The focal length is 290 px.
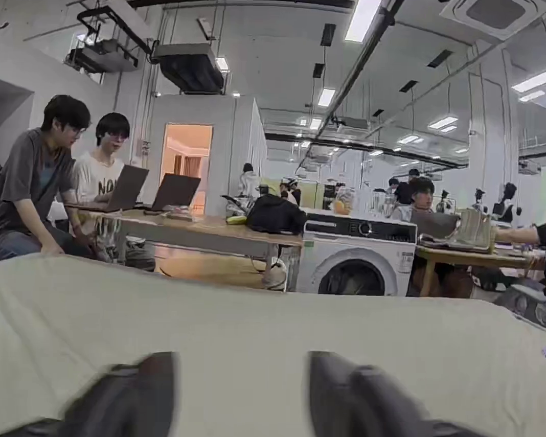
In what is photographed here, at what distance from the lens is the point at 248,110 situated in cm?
626.2

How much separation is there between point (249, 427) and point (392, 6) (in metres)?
4.570

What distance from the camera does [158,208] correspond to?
55.85 inches

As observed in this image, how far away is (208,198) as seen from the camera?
6.269 m

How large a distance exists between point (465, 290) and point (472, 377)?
56.28 inches

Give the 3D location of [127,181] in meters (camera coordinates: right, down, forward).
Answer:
(-0.647, -0.172, 1.186)

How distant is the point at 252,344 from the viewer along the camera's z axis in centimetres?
58.7

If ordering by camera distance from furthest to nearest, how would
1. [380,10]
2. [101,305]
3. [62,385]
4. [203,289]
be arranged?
[380,10], [203,289], [101,305], [62,385]

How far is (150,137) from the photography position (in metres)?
5.992

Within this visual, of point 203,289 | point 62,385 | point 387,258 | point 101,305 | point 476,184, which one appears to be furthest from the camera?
point 476,184

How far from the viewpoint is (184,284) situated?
3.091 feet

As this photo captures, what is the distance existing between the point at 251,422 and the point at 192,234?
985 mm

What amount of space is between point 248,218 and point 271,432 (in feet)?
3.578

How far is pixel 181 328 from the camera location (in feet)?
1.987

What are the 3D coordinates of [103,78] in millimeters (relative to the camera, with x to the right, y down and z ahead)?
(-3652, -3150, 5208)

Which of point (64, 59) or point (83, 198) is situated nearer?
point (83, 198)

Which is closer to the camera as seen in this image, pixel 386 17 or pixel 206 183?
pixel 386 17

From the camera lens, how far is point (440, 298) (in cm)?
110.5

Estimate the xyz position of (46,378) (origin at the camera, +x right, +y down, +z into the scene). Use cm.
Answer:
(-34.3, 25.0, 31.0)

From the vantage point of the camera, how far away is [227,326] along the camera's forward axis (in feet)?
2.173

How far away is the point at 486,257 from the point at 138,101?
638.8 centimetres

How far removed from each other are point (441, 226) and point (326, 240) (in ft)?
2.796

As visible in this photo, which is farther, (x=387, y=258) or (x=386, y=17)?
(x=386, y=17)
